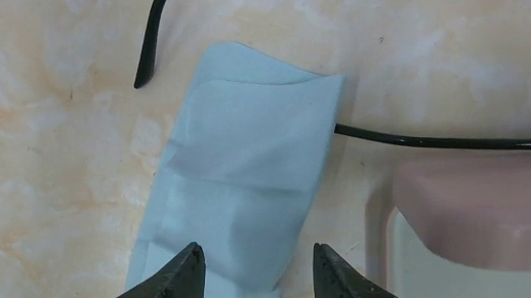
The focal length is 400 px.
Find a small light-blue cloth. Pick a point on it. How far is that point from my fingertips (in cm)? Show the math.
Where the fingertips would meet: at (258, 255), depth ≈ 14.9 cm
Small light-blue cloth: at (238, 176), depth ≈ 16.7 cm
Forward = object depth − fingertip depth = 16.7 − 14.9 = 1.8 cm
Right of the fingertips ≈ -0.8 cm
Down from the fingertips ≈ -3.0 cm
Total distance = √(forward² + right² + down²) = √(1.8² + (-0.8)² + (-3.0)²) = 3.6 cm
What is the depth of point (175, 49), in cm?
17.3
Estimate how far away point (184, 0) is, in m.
0.170
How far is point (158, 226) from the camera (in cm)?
17.7
